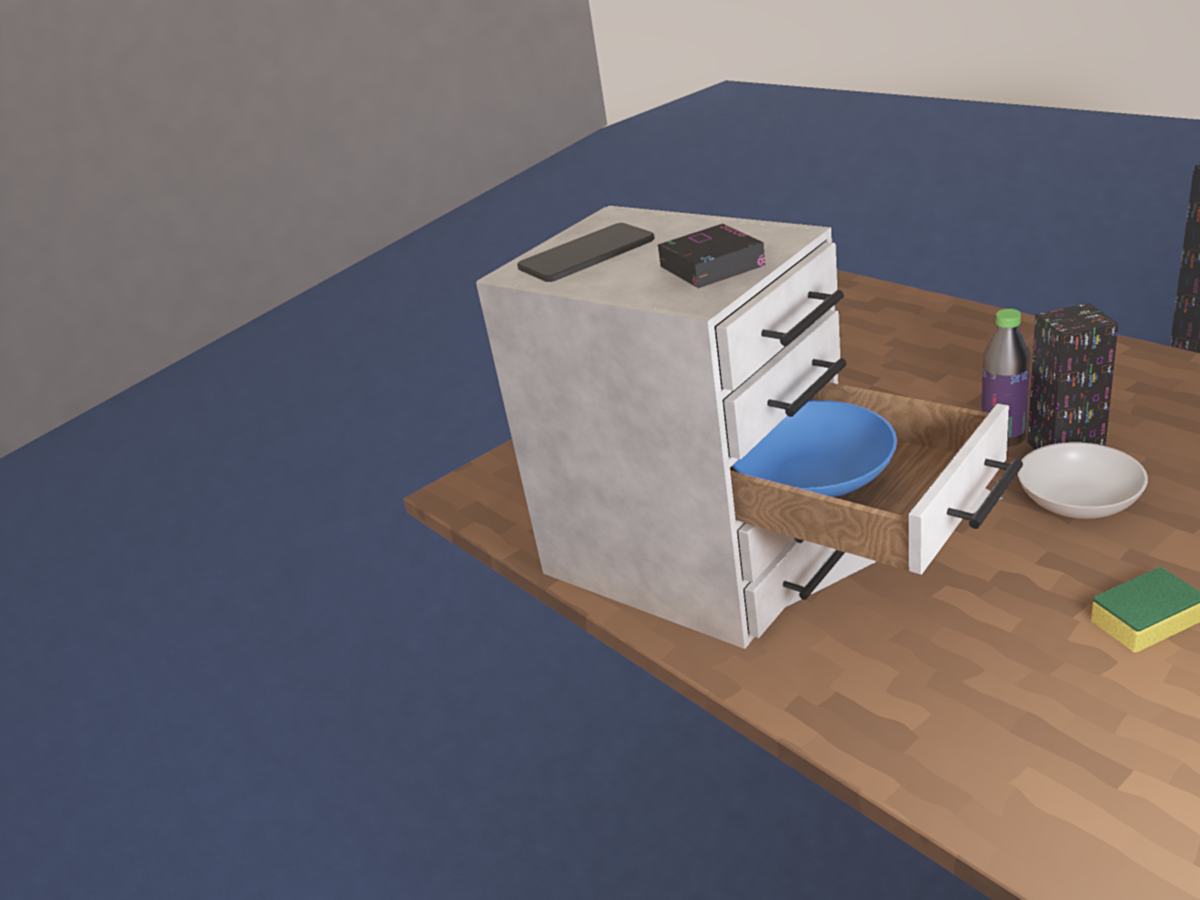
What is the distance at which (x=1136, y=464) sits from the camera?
1330mm

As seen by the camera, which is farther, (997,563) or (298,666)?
(298,666)

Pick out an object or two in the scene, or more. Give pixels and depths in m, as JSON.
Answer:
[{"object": "bowl", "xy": [823, 449], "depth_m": 1.217}]

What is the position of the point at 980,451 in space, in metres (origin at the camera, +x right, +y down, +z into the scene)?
(0.386, 0.002, 1.078)

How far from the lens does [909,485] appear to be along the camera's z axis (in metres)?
1.139

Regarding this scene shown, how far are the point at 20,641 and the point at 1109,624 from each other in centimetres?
280.0

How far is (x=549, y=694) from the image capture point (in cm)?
242.0

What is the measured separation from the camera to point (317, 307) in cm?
473.8

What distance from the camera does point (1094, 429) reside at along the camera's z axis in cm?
139.8

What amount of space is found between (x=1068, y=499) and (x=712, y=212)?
3830 millimetres

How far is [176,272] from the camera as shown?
438.2 cm

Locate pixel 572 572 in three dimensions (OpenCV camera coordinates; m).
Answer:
(-0.035, 0.156, 1.352)

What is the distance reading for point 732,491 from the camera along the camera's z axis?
1120 millimetres

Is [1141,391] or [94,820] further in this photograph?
[94,820]

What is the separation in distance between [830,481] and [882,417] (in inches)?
3.82

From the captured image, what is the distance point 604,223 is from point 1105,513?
69.7cm

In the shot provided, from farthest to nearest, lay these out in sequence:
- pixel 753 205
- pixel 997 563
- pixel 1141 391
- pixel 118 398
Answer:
pixel 753 205, pixel 118 398, pixel 1141 391, pixel 997 563

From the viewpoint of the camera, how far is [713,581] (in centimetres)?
118.9
